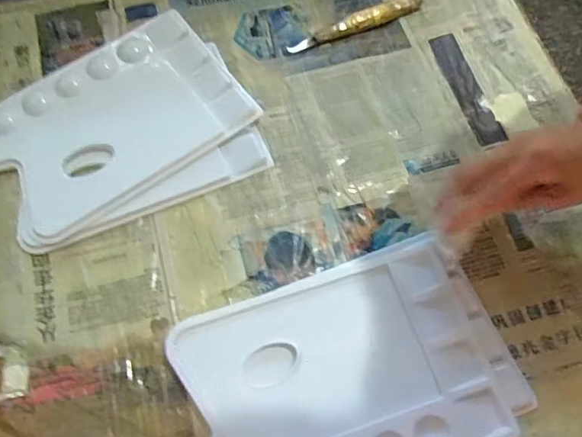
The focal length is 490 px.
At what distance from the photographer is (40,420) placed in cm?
35.9

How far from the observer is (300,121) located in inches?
18.83

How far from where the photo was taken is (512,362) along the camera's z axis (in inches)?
15.45

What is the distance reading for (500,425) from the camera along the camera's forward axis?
1.190 feet

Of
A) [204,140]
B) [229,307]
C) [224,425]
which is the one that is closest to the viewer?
[224,425]

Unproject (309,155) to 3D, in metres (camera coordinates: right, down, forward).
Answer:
(0.017, -0.059, 0.463)

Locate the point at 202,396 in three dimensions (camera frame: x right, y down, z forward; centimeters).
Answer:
(-6.6, 13.4, 36.2)

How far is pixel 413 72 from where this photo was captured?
50.6 centimetres

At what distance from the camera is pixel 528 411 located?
0.38 metres

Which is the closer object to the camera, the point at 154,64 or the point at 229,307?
the point at 229,307

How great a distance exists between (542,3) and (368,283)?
1.40 meters

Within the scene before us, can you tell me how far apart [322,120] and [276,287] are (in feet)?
0.57

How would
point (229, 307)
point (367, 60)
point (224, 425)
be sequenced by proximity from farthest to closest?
point (367, 60)
point (229, 307)
point (224, 425)

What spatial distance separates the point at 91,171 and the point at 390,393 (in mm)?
319

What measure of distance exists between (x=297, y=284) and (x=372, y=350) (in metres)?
0.08

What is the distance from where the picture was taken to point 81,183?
0.43 meters

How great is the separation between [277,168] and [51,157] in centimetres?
20.5

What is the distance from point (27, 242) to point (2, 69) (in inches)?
7.87

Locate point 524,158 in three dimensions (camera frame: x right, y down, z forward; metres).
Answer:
(0.172, -0.044, 0.366)

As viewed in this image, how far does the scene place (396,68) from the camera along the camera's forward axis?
507 millimetres

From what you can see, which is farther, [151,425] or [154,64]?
[154,64]

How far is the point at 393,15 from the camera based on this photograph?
52.6cm
